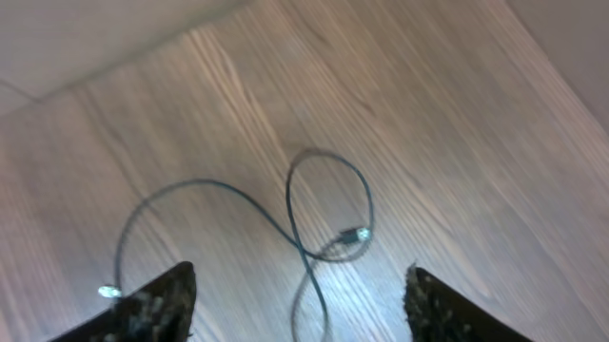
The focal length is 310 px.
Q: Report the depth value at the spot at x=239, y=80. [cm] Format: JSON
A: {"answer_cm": 39.1}
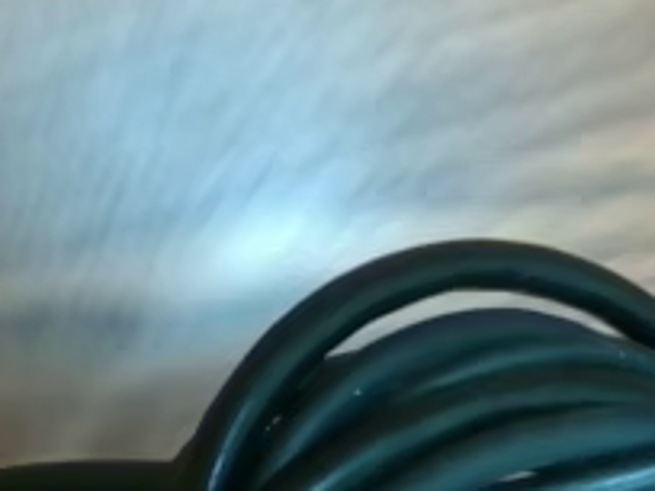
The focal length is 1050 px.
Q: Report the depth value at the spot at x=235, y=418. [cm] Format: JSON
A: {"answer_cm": 8.8}
